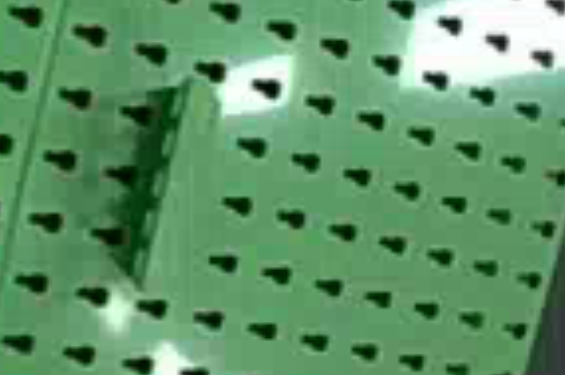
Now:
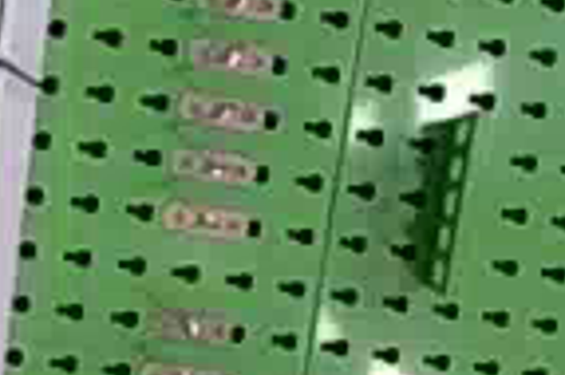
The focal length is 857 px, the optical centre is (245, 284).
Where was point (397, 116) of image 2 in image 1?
[108, 76]
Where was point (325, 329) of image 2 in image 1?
[7, 320]
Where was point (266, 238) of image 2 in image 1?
out of view
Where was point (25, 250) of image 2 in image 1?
out of view
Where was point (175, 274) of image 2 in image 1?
out of view
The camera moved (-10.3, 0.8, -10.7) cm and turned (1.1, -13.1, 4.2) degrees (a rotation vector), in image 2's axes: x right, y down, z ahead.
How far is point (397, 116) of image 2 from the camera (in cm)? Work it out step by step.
Same point in image 1: (108, 76)
Lens distortion: small
Corrected for the turn = (108, 76) rotated by (-1.1, 13.1, -4.2) degrees = (291, 99)
Shift in x = 291 - 397 = -106 px
Pixels from centre = 291 - 245 = 46 px
Depth = (focal length · move right - pixels from centre · move ahead) / shift = (857 · (-10.3) - 46 · (-10.7)) / (-106) = (-8827.1 - (-492.2)) / (-106) = -8334.9 / (-106) = 78.6 cm
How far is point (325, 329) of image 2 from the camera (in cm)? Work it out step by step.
Same point in image 1: (7, 320)
Lens distortion: small
Corrected for the turn = (7, 320) rotated by (-1.1, 13.1, -4.2) degrees = (212, 345)
Shift in x = 212 - 325 = -113 px
Pixels from centre = 212 - 245 = -33 px
Depth = (focal length · move right - pixels from centre · move ahead) / shift = (857 · (-10.3) - (-33) · (-10.7)) / (-113) = (-8827.1 - 353.1) / (-113) = -9180.2 / (-113) = 81.2 cm
